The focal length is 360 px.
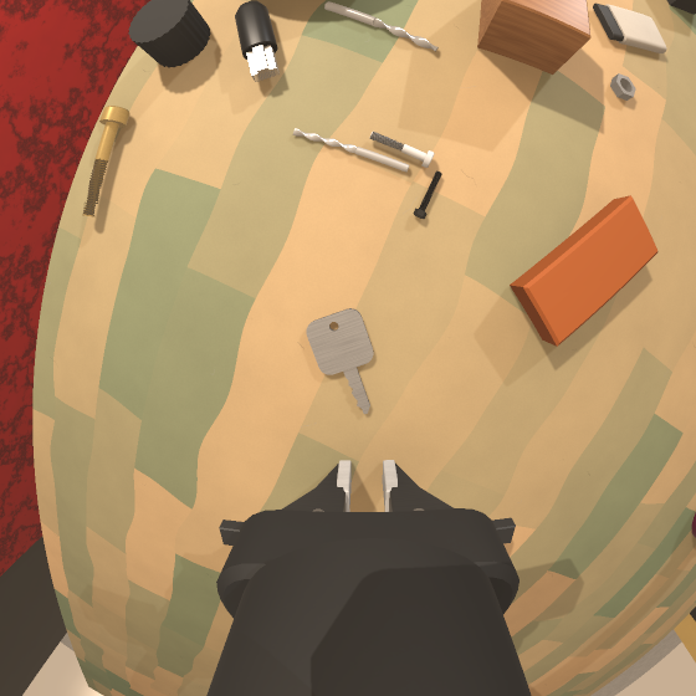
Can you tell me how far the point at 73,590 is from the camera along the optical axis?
22.5cm

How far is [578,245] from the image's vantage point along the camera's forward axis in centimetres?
12.3

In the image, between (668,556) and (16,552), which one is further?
(16,552)

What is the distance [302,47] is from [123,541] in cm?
32.1

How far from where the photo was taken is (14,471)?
1.540 ft

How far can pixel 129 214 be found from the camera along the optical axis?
0.478 feet

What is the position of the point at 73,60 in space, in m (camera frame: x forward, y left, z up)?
(0.267, 0.376, 0.395)

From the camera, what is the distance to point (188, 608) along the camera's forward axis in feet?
0.68

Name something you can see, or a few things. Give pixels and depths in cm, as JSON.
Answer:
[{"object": "block", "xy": [586, 270], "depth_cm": 12.4}, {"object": "key", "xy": [342, 348], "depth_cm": 15.1}, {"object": "bolt", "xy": [428, 196], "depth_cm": 13.6}, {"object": "plug", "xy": [257, 40], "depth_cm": 11.2}]

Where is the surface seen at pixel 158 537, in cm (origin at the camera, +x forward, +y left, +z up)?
(18.9, 12.5, -12.5)

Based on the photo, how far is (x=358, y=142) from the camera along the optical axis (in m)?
0.14

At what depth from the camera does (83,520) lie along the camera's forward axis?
0.637ft

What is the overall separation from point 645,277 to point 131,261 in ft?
0.87

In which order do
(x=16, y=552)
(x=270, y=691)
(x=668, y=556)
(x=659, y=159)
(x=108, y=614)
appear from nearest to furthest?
(x=270, y=691) < (x=659, y=159) < (x=668, y=556) < (x=108, y=614) < (x=16, y=552)

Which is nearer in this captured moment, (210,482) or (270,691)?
(270,691)

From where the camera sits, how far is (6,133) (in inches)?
9.42

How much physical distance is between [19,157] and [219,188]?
0.45m

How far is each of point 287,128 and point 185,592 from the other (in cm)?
30.1
